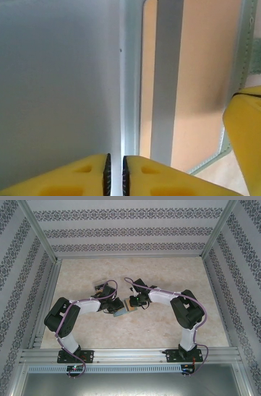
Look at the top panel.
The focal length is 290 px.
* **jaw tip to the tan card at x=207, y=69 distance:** 5.9 cm
